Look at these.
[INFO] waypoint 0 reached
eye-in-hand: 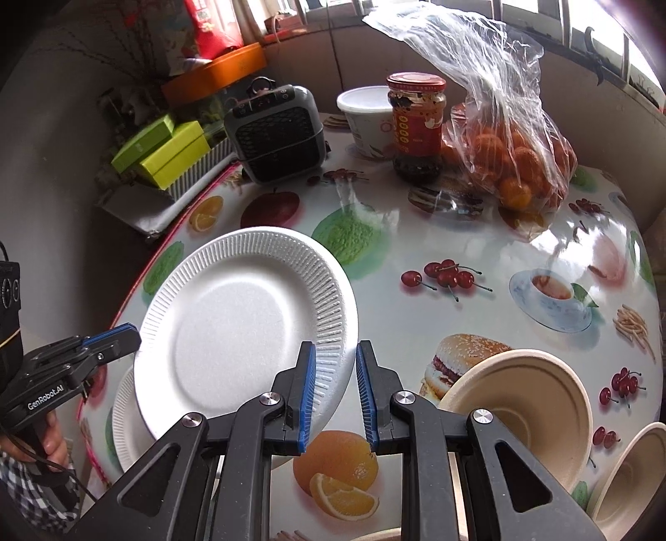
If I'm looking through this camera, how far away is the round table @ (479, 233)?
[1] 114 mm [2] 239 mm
2
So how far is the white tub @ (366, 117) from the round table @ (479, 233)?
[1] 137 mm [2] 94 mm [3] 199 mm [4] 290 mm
3
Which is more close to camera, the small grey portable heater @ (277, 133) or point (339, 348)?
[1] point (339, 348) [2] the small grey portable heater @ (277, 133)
1
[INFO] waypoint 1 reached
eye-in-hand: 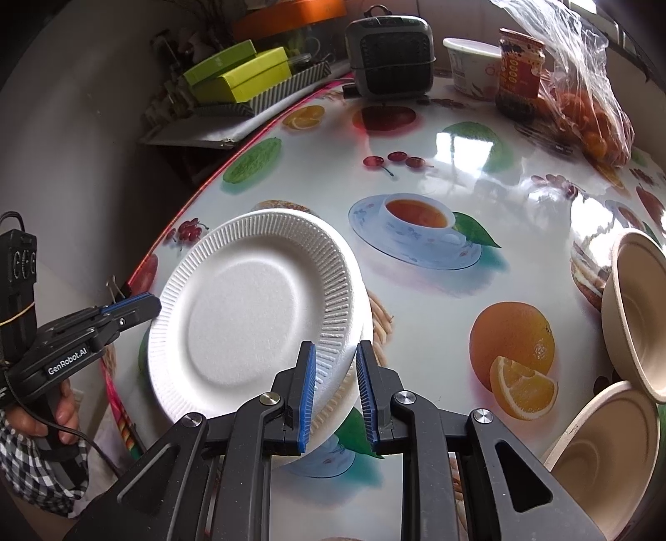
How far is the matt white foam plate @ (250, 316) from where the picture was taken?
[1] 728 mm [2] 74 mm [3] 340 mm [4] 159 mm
4
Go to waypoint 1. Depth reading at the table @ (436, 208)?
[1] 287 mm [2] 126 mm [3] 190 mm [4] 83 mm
3
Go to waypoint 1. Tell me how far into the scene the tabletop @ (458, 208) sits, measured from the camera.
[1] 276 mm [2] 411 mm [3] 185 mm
3
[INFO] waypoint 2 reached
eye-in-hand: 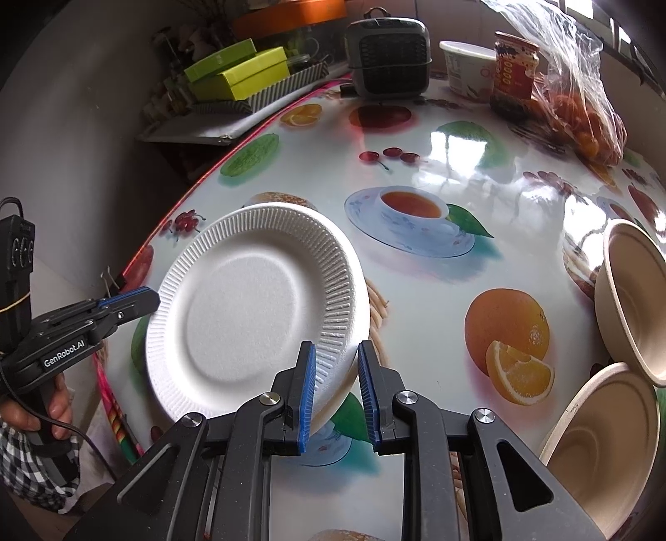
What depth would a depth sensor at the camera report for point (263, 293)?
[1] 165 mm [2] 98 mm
1
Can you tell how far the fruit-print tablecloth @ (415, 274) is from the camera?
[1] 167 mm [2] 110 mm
1
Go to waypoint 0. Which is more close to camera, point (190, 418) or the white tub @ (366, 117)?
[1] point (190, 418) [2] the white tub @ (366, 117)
1
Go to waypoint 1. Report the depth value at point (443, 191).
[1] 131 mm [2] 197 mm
2
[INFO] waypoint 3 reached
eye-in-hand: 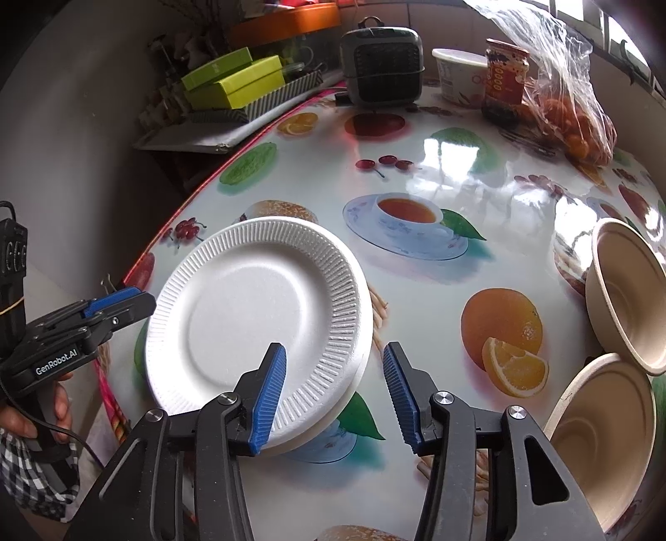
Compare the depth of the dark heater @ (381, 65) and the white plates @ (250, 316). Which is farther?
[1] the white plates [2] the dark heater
2
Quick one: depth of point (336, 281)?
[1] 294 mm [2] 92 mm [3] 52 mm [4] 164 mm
4
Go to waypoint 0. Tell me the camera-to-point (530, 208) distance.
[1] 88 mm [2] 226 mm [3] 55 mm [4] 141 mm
2
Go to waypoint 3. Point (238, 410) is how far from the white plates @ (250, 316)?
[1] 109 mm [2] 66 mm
1
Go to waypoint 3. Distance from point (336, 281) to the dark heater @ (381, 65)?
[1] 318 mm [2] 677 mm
1
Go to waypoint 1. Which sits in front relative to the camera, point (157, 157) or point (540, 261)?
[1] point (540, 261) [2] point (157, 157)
1
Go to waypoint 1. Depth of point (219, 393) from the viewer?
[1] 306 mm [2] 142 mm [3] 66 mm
2
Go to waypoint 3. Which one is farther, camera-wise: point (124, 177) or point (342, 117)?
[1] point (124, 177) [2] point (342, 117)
1
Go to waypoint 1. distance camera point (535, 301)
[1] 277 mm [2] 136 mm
2
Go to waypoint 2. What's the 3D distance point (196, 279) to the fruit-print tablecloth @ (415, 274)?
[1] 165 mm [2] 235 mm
1
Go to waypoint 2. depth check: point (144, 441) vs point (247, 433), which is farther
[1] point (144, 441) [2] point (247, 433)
1
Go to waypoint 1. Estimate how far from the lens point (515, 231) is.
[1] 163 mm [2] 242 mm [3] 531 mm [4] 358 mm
1
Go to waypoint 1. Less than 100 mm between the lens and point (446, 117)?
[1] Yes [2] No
2
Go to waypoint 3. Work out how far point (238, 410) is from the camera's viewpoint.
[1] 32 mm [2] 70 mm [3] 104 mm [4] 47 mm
2
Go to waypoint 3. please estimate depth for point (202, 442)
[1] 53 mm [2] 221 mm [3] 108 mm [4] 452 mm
1
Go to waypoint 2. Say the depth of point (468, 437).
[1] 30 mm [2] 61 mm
2
